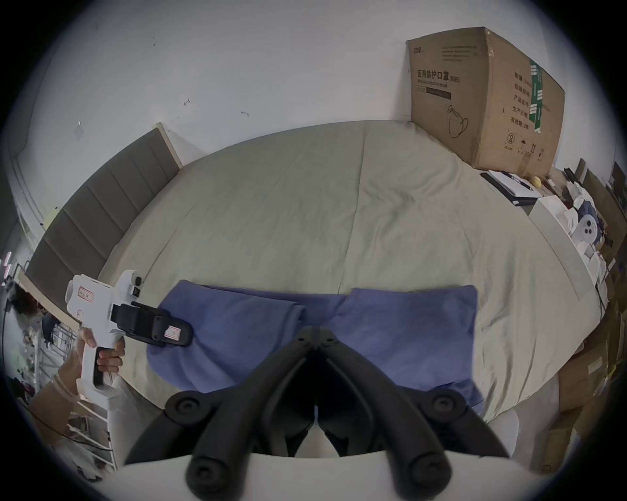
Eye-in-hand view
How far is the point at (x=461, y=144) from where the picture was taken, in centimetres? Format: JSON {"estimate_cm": 45.1}
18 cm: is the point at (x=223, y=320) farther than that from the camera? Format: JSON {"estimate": true}
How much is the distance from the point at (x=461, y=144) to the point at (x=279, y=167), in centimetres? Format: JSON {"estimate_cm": 65.5}
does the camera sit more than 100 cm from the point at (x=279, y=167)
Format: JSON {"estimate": false}
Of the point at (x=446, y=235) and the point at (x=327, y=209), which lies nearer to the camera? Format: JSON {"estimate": "point at (x=446, y=235)"}
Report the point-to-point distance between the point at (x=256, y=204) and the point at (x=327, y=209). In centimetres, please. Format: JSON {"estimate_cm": 18.0}
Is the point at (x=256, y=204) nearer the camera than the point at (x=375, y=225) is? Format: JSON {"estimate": false}
